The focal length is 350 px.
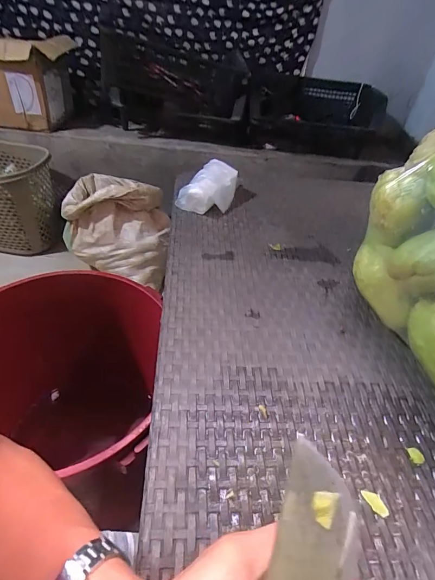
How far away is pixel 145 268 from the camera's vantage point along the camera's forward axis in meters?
1.37

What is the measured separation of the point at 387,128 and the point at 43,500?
5.414 ft

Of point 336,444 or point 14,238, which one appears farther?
point 14,238

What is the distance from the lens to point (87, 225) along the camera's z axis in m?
1.33

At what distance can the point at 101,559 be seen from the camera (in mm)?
216

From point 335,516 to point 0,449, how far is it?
275 mm

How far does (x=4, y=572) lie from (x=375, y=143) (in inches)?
67.04

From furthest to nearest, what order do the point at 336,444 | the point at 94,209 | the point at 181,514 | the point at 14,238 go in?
the point at 14,238 → the point at 94,209 → the point at 336,444 → the point at 181,514

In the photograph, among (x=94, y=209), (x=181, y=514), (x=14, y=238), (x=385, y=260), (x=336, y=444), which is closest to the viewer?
(x=181, y=514)

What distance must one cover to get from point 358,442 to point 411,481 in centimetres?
5.9

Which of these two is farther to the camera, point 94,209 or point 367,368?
point 94,209

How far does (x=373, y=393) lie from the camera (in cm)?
42.9

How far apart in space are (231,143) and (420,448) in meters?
1.43

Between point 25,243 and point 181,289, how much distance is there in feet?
3.95

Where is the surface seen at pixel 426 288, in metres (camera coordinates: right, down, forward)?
(0.240, -0.002, 0.404)

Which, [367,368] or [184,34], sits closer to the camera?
[367,368]

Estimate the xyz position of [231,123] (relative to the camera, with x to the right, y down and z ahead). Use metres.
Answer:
(0.055, -0.668, 1.403)

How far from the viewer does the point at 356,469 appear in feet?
1.19

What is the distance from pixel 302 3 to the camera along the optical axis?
1.23 metres

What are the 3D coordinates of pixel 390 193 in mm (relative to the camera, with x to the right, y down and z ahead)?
(207, -115, 420)

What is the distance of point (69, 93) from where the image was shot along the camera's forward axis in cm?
158.5

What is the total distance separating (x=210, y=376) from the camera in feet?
1.40

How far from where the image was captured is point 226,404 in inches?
15.73
